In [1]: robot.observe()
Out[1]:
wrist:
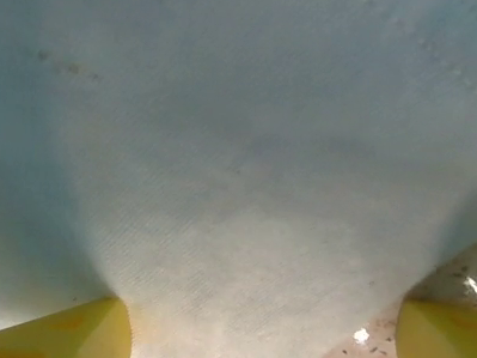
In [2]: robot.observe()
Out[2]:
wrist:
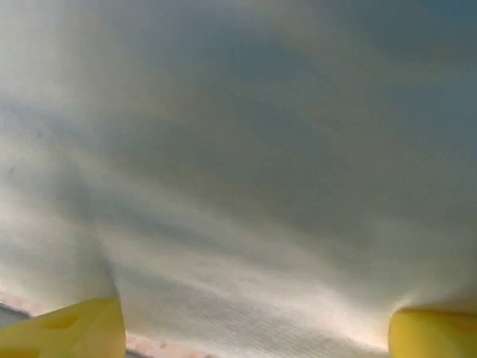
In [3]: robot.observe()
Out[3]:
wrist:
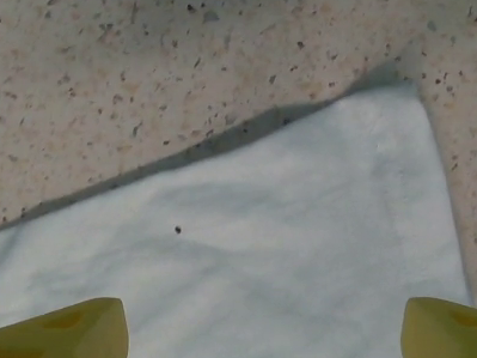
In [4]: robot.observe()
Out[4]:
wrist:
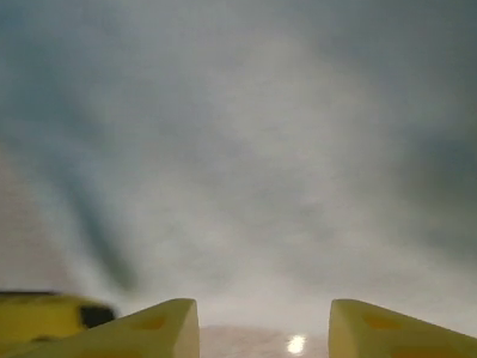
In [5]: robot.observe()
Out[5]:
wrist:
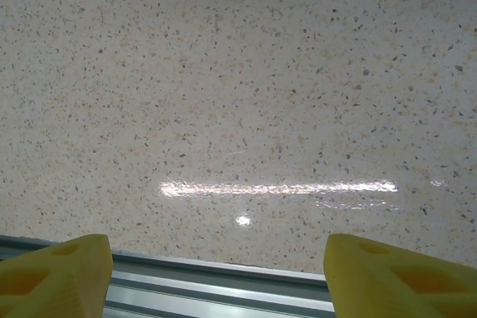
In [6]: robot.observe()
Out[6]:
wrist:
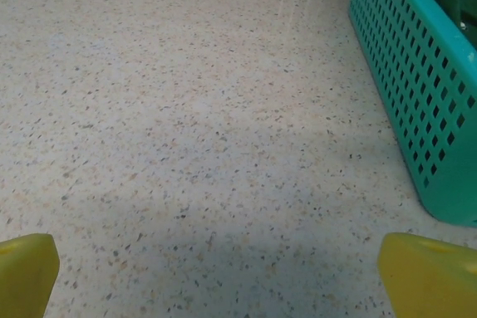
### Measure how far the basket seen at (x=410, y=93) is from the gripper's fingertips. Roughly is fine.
~0.19 m

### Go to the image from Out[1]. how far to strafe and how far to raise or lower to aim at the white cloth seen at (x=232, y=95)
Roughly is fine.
Left: 0.00 m, then up: 0.05 m

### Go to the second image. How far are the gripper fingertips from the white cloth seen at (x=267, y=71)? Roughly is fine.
~0.05 m

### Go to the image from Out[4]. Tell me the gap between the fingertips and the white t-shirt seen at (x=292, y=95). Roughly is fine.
~0.09 m

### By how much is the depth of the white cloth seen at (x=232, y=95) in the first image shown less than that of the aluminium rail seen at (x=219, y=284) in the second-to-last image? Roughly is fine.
0.22 m

